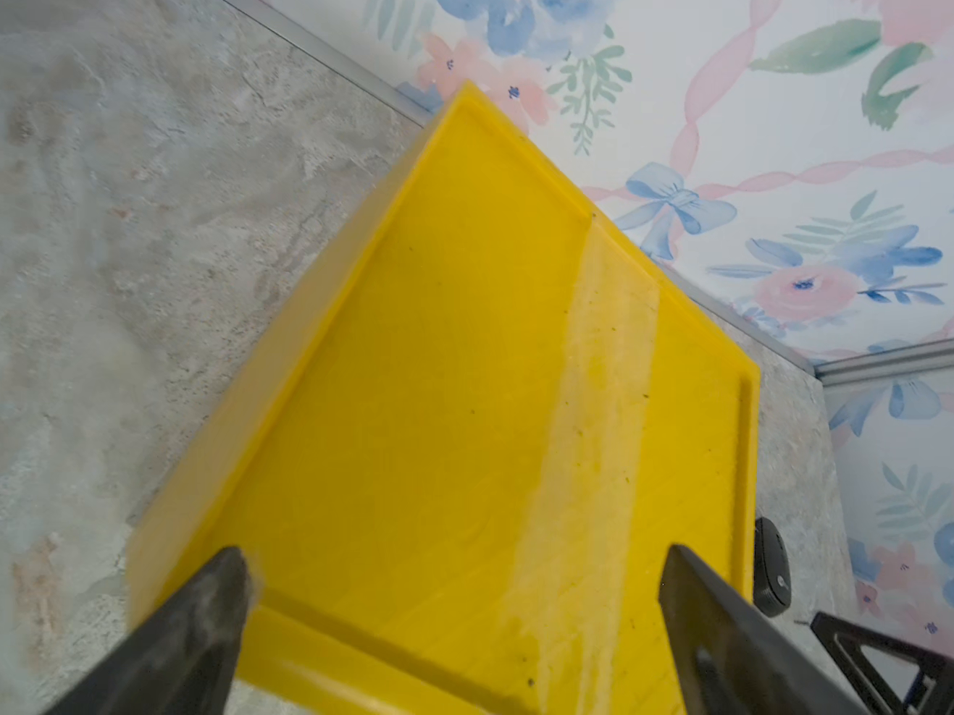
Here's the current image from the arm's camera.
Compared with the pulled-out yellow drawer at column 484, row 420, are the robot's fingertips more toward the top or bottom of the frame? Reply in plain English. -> The robot's fingertips are closer to the bottom edge than the pulled-out yellow drawer at column 484, row 420.
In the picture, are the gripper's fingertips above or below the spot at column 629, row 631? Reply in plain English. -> The gripper's fingertips appear above the spot at column 629, row 631 in the picture.
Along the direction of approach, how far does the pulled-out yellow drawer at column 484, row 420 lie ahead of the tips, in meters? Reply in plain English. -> Measured along the approach axis, the fingertips are short of the pulled-out yellow drawer at column 484, row 420 by 0.054 meters.
